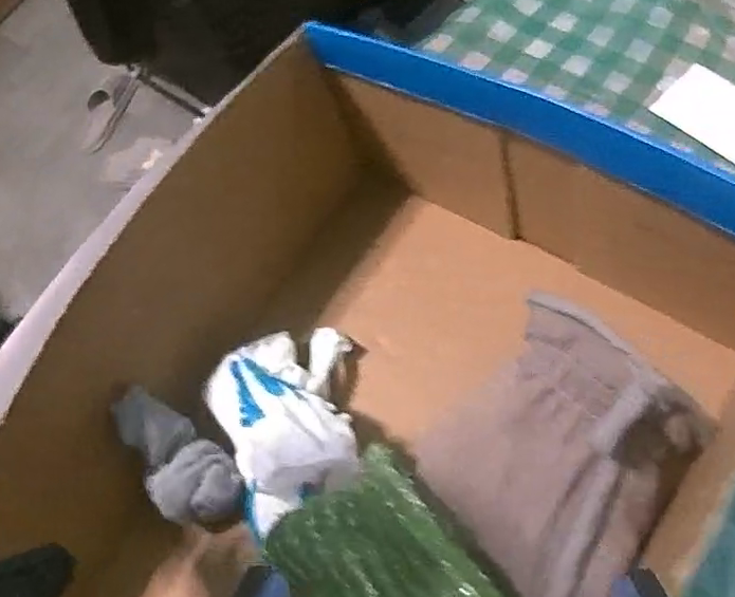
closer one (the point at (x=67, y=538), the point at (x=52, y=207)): point at (x=67, y=538)
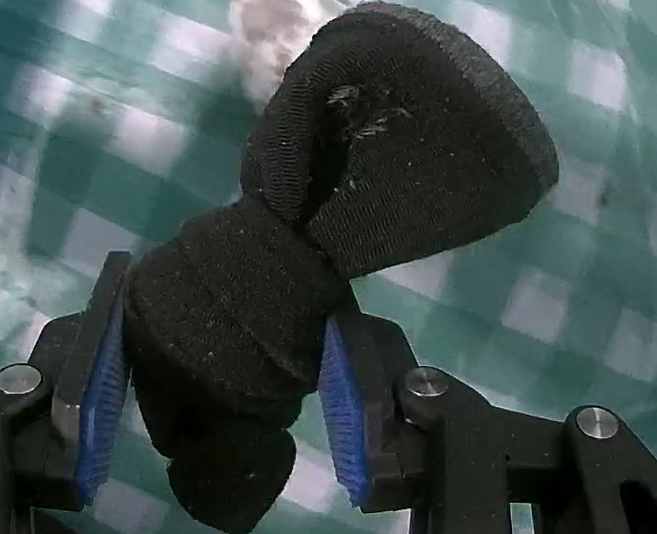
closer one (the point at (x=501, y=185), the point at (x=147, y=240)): point at (x=501, y=185)
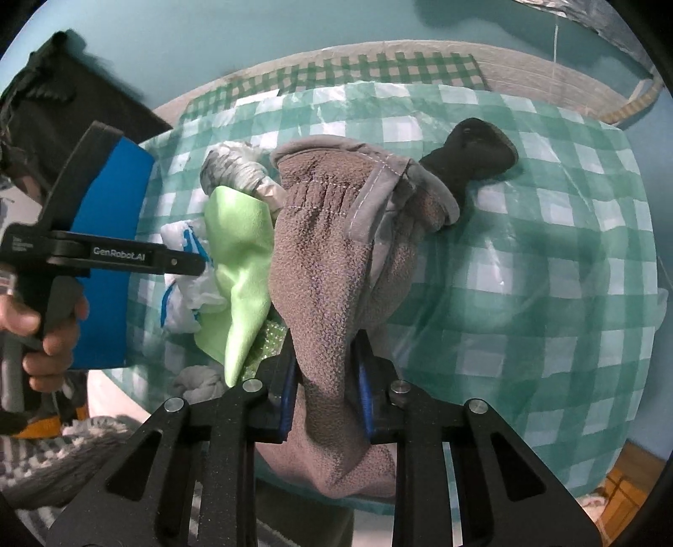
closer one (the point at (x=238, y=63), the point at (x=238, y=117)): point at (x=238, y=117)
